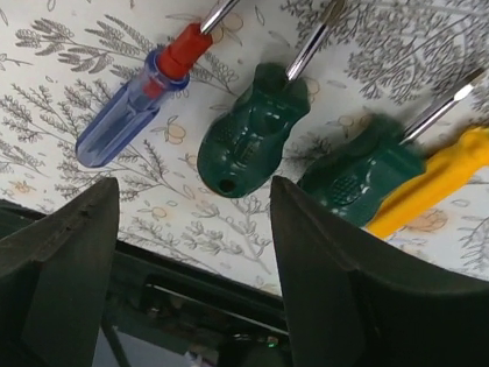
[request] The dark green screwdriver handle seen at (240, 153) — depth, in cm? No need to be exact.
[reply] About 18 cm
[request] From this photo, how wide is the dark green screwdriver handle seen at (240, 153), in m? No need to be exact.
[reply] About 0.03 m
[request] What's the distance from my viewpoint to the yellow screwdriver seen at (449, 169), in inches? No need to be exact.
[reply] About 7 in
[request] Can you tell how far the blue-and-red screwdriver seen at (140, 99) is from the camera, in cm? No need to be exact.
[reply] About 20 cm
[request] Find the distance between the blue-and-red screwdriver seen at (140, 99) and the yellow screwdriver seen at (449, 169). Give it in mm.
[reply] About 129 mm
